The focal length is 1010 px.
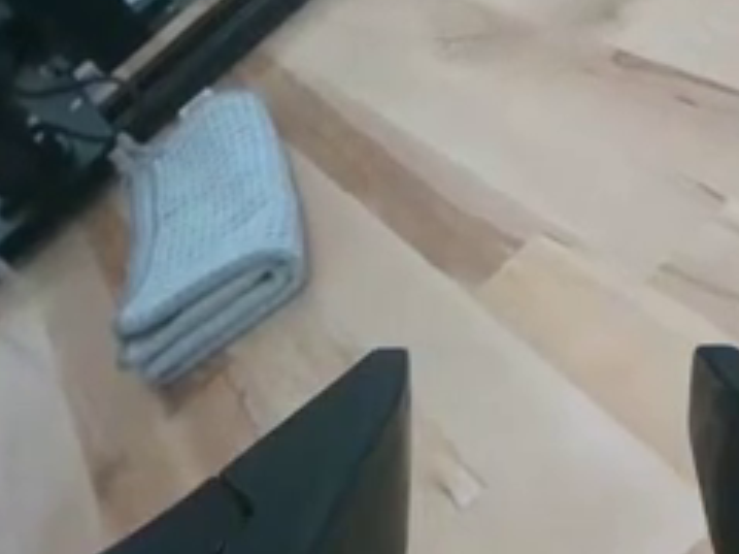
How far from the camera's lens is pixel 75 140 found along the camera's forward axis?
708mm

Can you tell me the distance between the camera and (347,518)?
0.072 m

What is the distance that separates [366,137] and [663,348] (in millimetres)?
251

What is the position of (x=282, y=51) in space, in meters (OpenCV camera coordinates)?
(-0.058, -0.153, 0.679)

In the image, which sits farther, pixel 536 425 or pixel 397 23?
pixel 397 23

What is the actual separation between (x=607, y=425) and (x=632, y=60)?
0.631 feet

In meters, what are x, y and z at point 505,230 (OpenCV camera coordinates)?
(0.057, -0.019, 0.414)

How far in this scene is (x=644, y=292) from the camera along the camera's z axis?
1.134 feet

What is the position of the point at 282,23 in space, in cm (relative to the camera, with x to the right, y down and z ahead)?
(-6.1, -18.1, 71.5)

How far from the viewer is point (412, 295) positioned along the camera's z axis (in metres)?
0.423

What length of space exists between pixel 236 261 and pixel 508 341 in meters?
0.150

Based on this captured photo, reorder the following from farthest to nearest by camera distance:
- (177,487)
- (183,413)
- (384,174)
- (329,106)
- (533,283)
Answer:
(329,106) → (384,174) → (183,413) → (177,487) → (533,283)

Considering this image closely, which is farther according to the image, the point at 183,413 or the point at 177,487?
the point at 183,413

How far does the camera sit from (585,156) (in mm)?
415

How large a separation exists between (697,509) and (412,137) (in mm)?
272

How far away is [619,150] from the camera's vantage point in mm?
402

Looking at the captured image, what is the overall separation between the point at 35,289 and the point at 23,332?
4.3 cm

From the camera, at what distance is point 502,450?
1.113ft

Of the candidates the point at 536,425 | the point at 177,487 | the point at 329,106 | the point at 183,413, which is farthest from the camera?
the point at 329,106

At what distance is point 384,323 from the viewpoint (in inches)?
16.59

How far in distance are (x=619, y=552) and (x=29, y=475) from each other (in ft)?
1.059

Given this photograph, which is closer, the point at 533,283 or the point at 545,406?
the point at 545,406

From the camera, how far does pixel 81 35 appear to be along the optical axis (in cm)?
105.5
